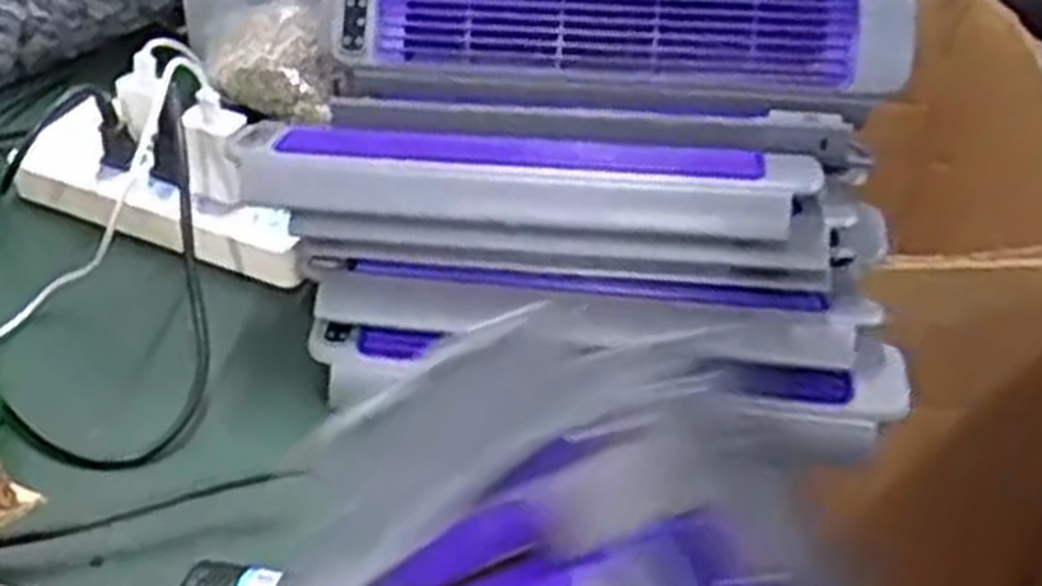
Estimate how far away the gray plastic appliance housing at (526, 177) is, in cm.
61.9
